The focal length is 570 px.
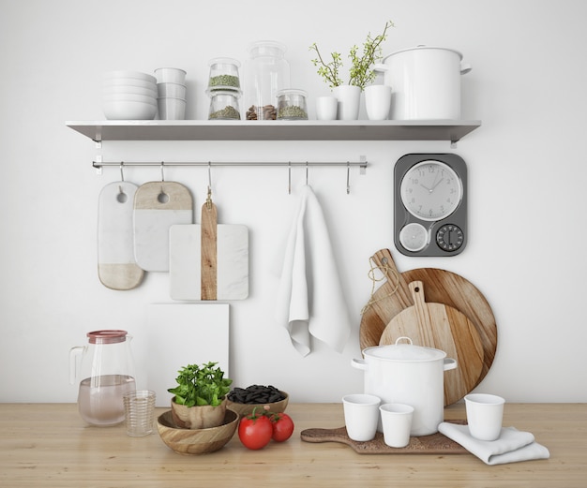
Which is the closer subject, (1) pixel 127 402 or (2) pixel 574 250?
(1) pixel 127 402

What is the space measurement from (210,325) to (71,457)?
0.52m

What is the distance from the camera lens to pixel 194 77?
1687 millimetres

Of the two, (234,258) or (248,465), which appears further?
(234,258)

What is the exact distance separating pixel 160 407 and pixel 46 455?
1.31ft

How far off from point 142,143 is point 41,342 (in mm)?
660

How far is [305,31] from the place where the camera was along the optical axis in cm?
168

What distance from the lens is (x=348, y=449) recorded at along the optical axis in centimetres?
131

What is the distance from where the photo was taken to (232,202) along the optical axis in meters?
1.70

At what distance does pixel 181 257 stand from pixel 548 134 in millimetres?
1136

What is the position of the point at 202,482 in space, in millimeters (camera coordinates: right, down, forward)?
(-182, 475, 1139)

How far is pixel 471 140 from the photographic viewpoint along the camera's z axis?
5.56 ft

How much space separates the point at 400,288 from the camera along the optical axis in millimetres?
1676

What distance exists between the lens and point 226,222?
1.70 meters

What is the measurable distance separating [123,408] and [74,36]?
1077mm

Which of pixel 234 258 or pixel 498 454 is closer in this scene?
pixel 498 454

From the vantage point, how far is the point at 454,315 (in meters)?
1.63

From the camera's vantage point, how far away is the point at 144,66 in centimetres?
169

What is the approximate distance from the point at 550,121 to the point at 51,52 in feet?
4.88

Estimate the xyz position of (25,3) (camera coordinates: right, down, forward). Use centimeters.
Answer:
(-79, -71, 168)

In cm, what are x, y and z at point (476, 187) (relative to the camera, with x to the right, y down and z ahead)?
(54, -17, 169)
